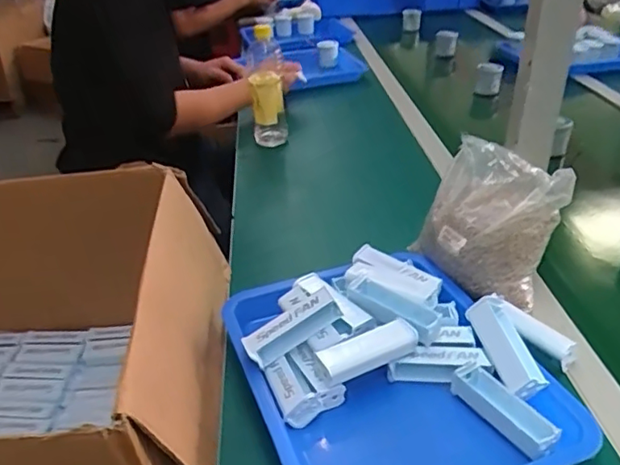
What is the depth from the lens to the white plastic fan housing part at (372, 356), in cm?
56.3
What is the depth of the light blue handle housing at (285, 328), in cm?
58.2
